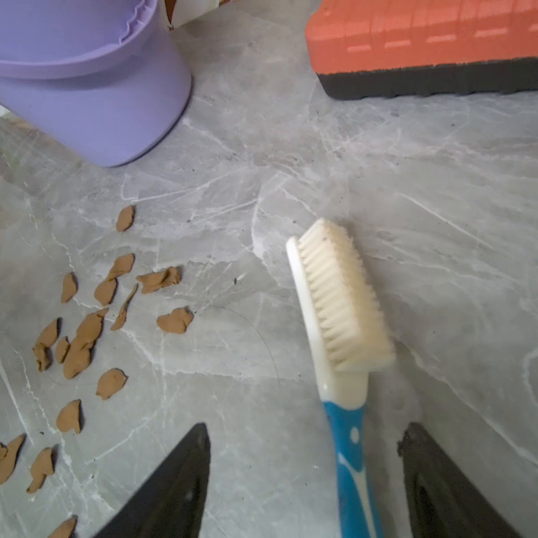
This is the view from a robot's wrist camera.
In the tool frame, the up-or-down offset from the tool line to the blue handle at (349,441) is 3.5 cm down.
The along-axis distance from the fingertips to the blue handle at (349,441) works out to 2.5 cm.
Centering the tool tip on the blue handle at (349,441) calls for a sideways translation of 2.0 cm right.
